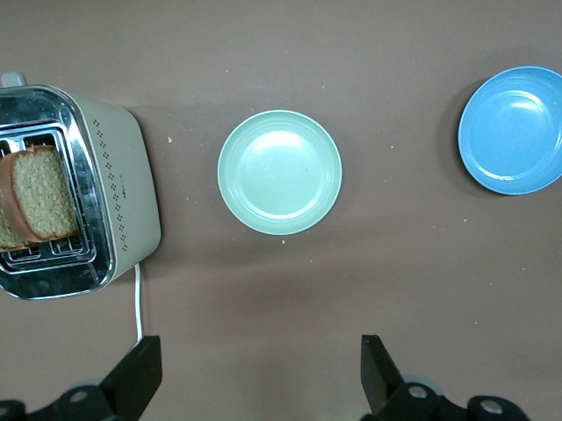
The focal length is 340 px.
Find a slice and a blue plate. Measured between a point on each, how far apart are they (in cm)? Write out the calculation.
Slice: at (33, 190), depth ≈ 36.6 cm
Blue plate: at (510, 129), depth ≈ 54.0 cm
Difference across the image ≈ 64.5 cm
Depth difference = 54.0 − 36.6 = 17.4 cm
Total distance = √(difference across the image² + depth difference²) = √(64.5² + 17.4²) = 66.8 cm
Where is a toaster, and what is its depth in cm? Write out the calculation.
Location: (97, 136)
Opposite edges: (80, 96), (80, 293)
Span in the image = 293 − 96 = 197 px
True span ≈ 23.9 cm
Depth = focal length × true span ÷ span in the image = 340 × 23.9 ÷ 197 = 41.2 cm
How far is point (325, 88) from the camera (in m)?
0.543
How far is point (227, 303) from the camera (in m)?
0.605
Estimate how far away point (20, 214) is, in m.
0.351
